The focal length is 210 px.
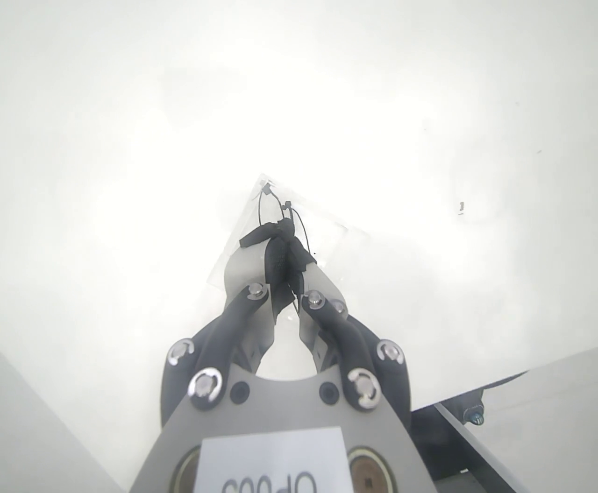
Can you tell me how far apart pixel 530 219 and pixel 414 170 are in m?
0.125

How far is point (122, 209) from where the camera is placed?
0.624 ft

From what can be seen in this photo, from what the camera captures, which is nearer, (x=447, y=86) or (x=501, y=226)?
(x=447, y=86)

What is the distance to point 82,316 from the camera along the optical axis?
21.3 centimetres

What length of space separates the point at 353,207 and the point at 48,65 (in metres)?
0.272

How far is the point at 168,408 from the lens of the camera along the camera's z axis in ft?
0.200

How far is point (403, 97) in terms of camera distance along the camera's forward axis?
17.4 centimetres

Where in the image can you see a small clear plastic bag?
(336, 237)

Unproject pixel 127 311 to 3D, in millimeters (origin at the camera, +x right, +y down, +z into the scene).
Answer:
(-163, 67, 213)

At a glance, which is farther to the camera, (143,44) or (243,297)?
(143,44)

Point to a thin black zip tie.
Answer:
(304, 231)

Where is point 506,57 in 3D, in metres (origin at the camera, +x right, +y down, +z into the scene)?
(0.176, -0.151, 0.168)

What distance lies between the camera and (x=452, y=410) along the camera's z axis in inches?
24.30

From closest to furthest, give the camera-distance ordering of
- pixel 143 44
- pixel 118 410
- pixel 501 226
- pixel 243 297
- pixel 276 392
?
1. pixel 276 392
2. pixel 243 297
3. pixel 143 44
4. pixel 501 226
5. pixel 118 410

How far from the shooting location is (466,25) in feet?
0.534

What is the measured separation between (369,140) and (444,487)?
78.7 cm

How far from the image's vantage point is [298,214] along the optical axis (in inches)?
7.64

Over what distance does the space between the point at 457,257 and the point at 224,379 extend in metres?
0.237

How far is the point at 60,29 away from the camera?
15.9cm
